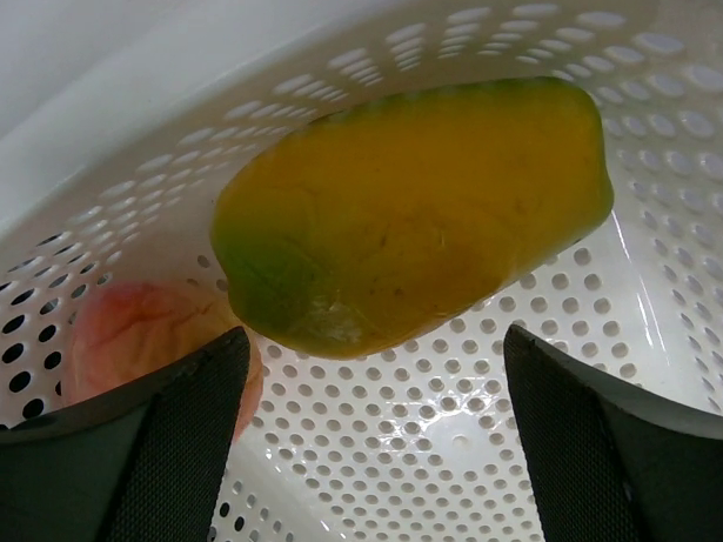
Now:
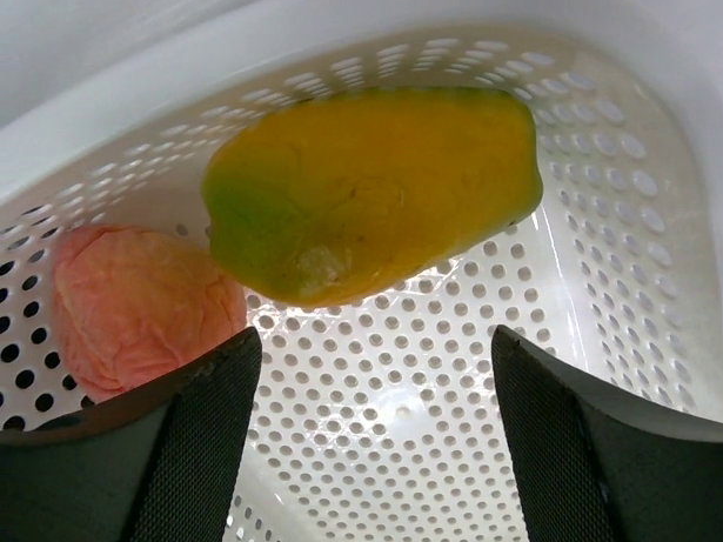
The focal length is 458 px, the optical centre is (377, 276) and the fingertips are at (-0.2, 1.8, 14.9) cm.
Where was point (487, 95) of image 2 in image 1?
[534, 88]
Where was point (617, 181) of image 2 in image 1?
[716, 169]
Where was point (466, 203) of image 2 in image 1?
[521, 233]
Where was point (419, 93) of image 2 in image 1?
[451, 99]
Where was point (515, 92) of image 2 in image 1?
[568, 70]
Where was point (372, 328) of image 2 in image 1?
[418, 353]
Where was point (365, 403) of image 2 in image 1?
[417, 434]
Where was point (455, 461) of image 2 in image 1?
[523, 491]
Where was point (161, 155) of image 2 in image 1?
[159, 188]
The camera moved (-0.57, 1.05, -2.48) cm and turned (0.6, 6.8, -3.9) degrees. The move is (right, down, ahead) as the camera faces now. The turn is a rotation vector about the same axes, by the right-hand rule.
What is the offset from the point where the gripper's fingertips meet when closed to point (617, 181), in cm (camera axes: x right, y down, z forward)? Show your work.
Match in image 1: (716, 169)
Lens distortion: small
With the camera's turn undone = (716, 169) rotated by (-0.6, -6.8, 3.9) degrees = (643, 202)
Shift in x = 643 − 617 = 26 px
Pixels from centre = 643 − 377 = 266 px
Depth = (focal length × move right − pixels from centre × move ahead) ÷ shift = (458 × (-0.57) − 266 × (-2.48)) ÷ 26 = (-261.06 − (-659.68)) ÷ 26 = 398.62 ÷ 26 = 15.3 cm
Right of the camera = (x − centre x) × depth ÷ focal length = (617 − 377) × 15.3 ÷ 458 = 8.0 cm
Down from the camera = (y − centre y) × depth ÷ focal length = (181 − 276) × 15.3 ÷ 458 = -3.2 cm
From the fingertips = (right, down, depth) − fingertips = (8.0, -3.2, 15.3) − (-0.2, 1.8, 14.9) = (8.2, -5.0, 0.4) cm
Between the fingers? no
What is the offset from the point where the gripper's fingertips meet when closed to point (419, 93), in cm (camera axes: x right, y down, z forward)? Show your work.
Match in image 1: (451, 99)
Lens distortion: too large to triangulate
Depth ≈ 14.0 cm
Right of the camera = (x − centre x) × depth ÷ focal length = (419 − 377) × 14.0 ÷ 458 = 1.3 cm
Down from the camera = (y − centre y) × depth ÷ focal length = (93 − 276) × 14.0 ÷ 458 = -5.6 cm
From the fingertips = (right, down, depth) − fingertips = (1.3, -5.6, 14.0) − (-0.2, 1.8, 14.9) = (1.5, -7.4, -0.9) cm
Between the fingers? no
